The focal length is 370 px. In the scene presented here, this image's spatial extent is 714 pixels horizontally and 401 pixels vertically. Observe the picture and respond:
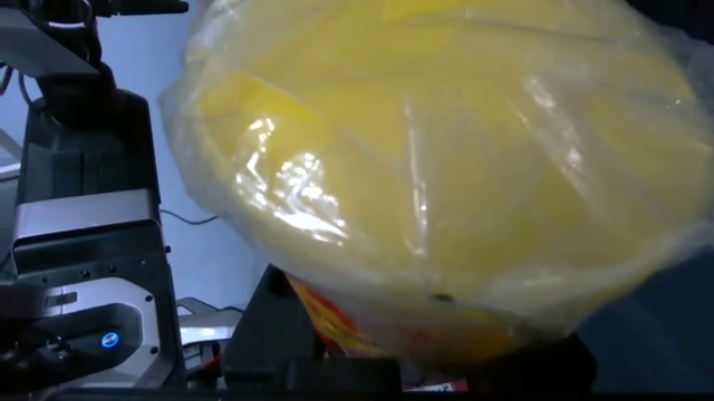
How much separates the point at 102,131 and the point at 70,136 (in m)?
0.044

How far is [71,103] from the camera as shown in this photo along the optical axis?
22.20 inches

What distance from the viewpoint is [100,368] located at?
0.494 meters

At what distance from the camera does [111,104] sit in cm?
60.3

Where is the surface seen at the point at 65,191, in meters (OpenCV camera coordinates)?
(-0.445, -0.013, 0.553)

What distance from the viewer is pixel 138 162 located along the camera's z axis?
61.8 cm

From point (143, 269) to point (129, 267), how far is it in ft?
0.061

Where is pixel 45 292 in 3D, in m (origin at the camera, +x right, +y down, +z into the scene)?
(-0.432, 0.130, 0.503)

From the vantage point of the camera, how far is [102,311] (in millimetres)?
518

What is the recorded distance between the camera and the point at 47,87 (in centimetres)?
53.2

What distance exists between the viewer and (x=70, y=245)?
53.4 cm

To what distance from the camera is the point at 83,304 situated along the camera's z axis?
1.679 feet

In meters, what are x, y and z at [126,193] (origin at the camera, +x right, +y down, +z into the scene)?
(-0.368, -0.010, 0.583)

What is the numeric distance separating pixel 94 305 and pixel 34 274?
9.3 centimetres

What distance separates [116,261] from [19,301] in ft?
0.383

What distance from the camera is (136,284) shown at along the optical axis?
0.545 metres

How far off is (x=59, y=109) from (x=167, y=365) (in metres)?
0.432

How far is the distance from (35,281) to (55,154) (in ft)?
0.659
